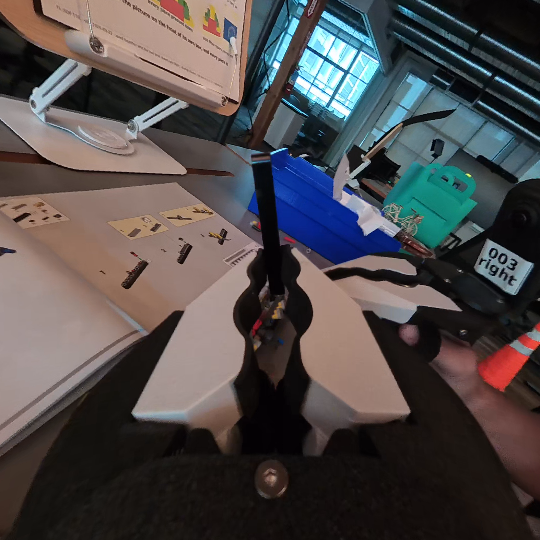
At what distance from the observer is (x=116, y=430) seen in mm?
60

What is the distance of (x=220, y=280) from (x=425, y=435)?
0.279ft

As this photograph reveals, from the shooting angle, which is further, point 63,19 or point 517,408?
point 517,408

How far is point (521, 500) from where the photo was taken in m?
0.405

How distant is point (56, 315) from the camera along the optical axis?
168 mm

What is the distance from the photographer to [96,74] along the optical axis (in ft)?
9.968

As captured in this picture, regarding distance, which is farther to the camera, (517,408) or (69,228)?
(517,408)

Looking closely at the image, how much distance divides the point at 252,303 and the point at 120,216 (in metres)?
0.278

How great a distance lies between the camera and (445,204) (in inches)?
48.63

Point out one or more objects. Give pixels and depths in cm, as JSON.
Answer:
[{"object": "blue bin", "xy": [309, 214], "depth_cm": 50.2}, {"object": "sheet", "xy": [152, 9], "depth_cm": 32.6}, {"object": "long black holed beam", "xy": [267, 207], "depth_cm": 12.4}, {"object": "open instruction booklet", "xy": [35, 332], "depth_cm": 15.8}]

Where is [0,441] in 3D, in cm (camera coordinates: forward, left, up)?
(12.5, 12.4, -7.9)

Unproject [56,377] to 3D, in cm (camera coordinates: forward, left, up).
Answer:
(14.7, 11.4, -5.8)

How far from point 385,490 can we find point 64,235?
296mm

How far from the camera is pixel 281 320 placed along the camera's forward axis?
12.47 inches

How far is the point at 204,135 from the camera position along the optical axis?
11.780ft

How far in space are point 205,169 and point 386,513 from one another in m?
0.609

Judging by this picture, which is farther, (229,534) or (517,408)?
(517,408)

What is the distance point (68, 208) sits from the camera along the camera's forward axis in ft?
0.927
